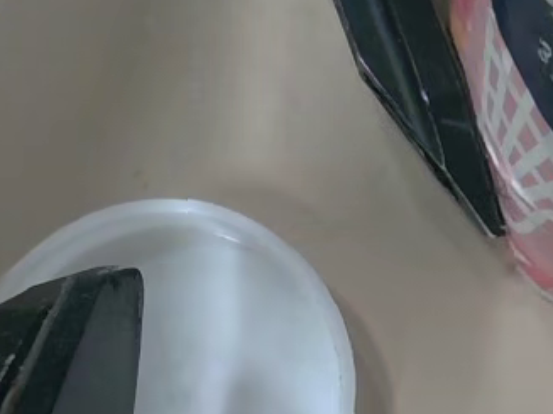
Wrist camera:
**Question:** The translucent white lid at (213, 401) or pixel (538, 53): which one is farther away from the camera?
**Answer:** Farther: the translucent white lid at (213, 401)

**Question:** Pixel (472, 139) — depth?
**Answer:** Depth: 4.4 inches.

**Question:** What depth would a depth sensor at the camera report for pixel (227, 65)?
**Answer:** Roughly 5.6 inches from the viewpoint.

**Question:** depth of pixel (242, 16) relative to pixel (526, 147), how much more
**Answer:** By about 2.3 inches.

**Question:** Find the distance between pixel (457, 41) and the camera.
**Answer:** It's 4.1 inches away.

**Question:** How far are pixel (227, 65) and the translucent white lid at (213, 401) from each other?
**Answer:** Approximately 2.7 inches.

